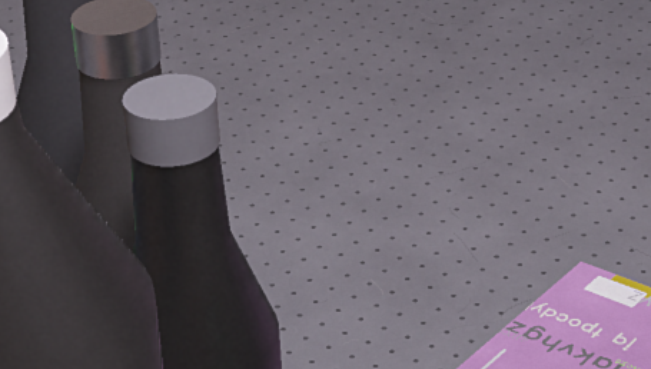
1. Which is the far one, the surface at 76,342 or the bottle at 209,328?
The bottle at 209,328
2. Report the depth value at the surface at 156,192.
59.1cm
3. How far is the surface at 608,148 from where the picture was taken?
99.8cm
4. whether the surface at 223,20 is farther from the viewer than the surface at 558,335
Yes
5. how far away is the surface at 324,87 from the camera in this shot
106.8cm
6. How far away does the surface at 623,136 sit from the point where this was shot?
100.7cm
